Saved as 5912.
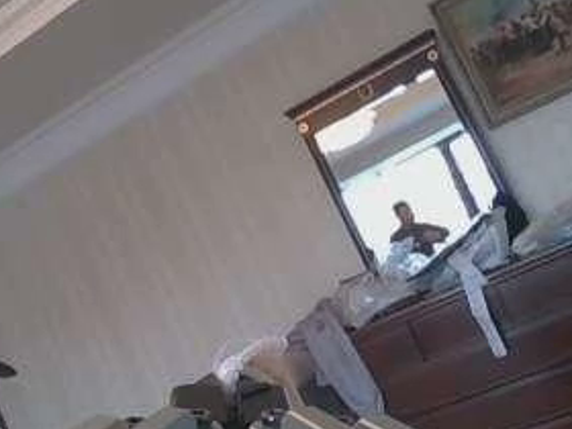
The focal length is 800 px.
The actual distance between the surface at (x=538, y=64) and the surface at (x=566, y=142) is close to 0.34 meters.
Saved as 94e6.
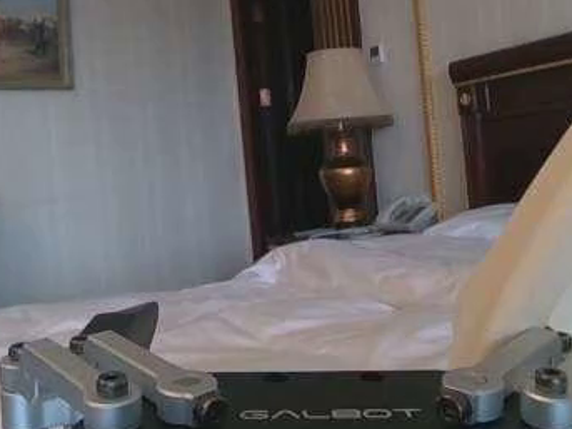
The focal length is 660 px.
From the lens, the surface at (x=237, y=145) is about 3.89 meters away.
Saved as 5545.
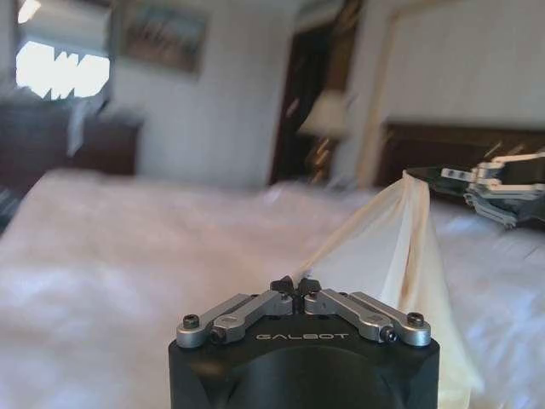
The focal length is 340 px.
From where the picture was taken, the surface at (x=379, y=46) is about 2.62 meters away.
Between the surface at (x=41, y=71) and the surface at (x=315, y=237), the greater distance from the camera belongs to the surface at (x=41, y=71).
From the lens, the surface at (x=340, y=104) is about 2.72 meters away.
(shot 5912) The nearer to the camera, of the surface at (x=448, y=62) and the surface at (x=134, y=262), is the surface at (x=448, y=62).
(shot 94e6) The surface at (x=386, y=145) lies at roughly 2.80 meters from the camera.
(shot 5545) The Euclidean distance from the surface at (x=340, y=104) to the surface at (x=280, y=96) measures 1.38 meters.
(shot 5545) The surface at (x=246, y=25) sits 3.54 meters from the camera.
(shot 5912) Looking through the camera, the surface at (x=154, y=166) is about 4.09 meters away.
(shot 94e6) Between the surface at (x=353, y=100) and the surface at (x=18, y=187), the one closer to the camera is the surface at (x=353, y=100).
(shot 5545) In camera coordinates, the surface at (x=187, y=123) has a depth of 3.53 meters.
